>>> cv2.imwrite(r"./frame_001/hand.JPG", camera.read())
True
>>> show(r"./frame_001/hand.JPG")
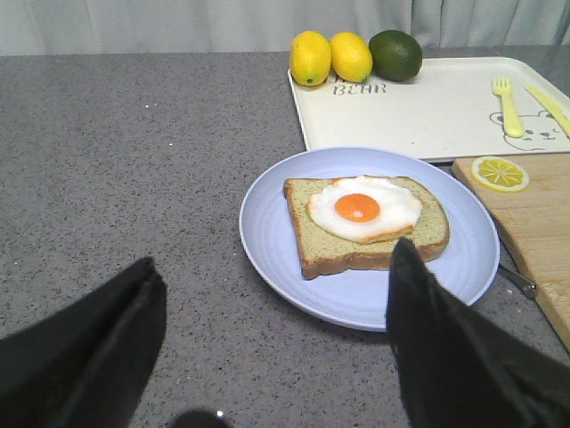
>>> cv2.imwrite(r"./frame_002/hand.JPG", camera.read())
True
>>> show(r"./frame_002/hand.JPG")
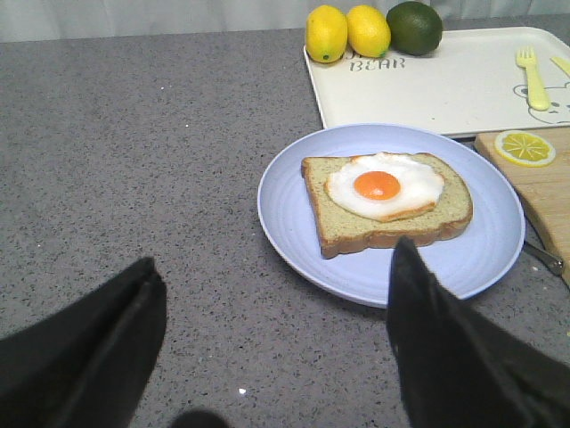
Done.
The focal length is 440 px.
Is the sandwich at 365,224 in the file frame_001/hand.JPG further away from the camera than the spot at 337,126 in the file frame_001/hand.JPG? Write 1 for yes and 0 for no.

0

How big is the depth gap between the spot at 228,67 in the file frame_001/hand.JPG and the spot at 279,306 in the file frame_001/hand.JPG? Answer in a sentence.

Along the optical axis, the spot at 228,67 in the file frame_001/hand.JPG is offset behind the spot at 279,306 in the file frame_001/hand.JPG by 34.6 cm.

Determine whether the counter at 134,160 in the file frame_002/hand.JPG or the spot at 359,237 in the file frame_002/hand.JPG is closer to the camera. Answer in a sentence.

Measured from the camera, the closer of the counter at 134,160 in the file frame_002/hand.JPG and the spot at 359,237 in the file frame_002/hand.JPG is the spot at 359,237 in the file frame_002/hand.JPG.

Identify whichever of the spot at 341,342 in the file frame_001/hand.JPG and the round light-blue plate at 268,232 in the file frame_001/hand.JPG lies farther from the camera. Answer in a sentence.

Between the spot at 341,342 in the file frame_001/hand.JPG and the round light-blue plate at 268,232 in the file frame_001/hand.JPG, the object deeper in the scene is the round light-blue plate at 268,232 in the file frame_001/hand.JPG.

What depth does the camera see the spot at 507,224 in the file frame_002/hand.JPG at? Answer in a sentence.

The camera is separated from the spot at 507,224 in the file frame_002/hand.JPG by 36.8 cm.

